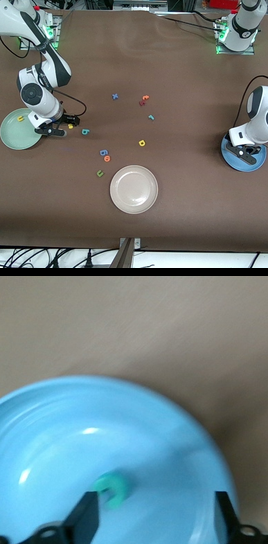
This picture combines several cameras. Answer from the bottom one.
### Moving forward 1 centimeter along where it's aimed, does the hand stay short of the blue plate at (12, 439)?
Yes

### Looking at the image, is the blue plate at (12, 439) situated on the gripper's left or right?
left

